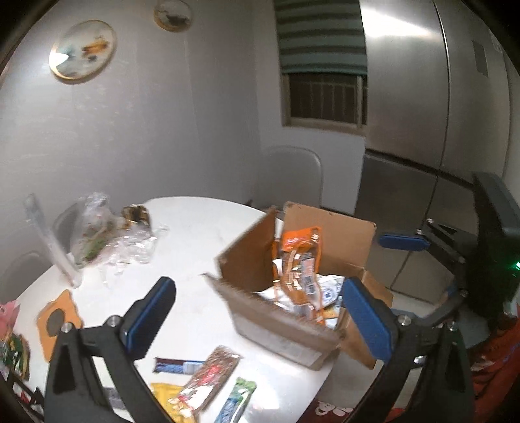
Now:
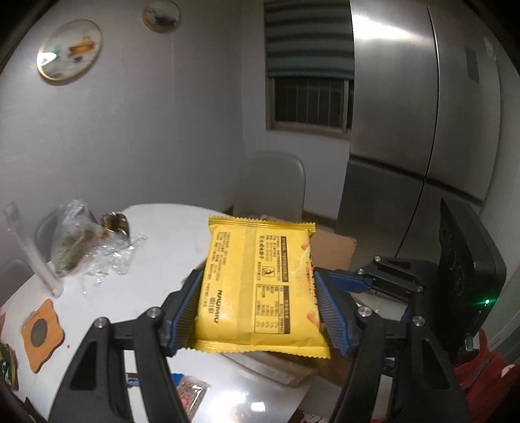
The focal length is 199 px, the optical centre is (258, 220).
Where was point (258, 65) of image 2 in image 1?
[272, 62]
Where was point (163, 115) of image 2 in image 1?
[180, 112]
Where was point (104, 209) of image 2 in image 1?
[124, 202]
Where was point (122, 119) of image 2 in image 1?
[140, 116]
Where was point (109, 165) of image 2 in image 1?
[127, 161]
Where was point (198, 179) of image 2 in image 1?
[215, 174]
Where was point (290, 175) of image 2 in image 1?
[307, 169]
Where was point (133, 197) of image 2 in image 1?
[151, 192]
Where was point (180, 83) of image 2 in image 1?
[196, 81]
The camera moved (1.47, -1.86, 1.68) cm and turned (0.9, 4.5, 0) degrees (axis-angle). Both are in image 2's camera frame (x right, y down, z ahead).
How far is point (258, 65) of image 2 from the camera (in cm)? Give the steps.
Match in image 1: (272, 62)
Lens distortion: too large to triangulate
Estimated depth ≈ 144.4 cm
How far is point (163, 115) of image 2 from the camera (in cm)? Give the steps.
Match in image 1: (180, 112)
Lens distortion: too large to triangulate
Estimated depth ≈ 109.1 cm
